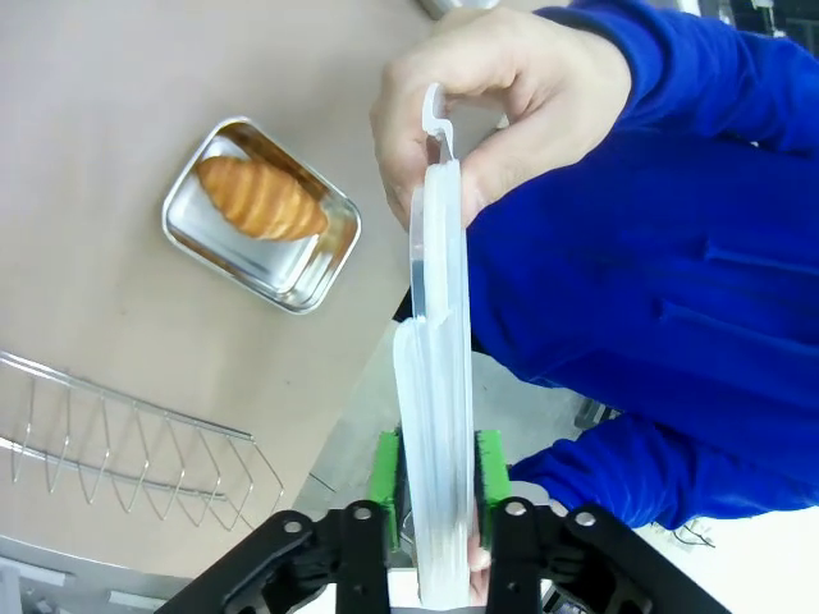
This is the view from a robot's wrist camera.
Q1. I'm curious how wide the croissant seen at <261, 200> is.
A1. I'd say 7.1 cm.

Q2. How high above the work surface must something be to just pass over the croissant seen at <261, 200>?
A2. Its top is 4.6 cm up.

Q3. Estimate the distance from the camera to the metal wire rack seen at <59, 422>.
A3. That's 35.3 cm.

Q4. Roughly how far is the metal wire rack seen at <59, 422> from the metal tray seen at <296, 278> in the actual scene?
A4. They're about 29.9 cm apart.

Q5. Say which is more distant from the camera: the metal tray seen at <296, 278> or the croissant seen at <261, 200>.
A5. Farther: the metal tray

